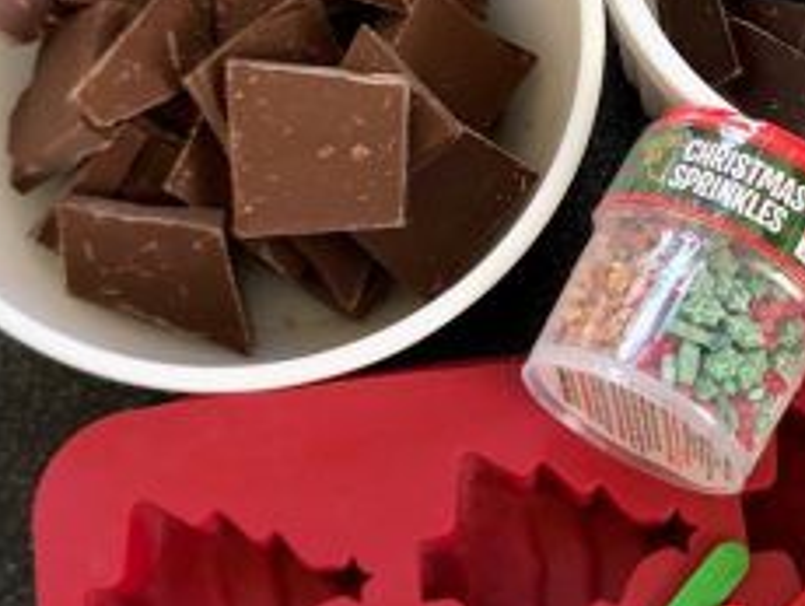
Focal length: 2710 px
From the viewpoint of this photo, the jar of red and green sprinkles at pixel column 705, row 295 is 57.7 centimetres away.
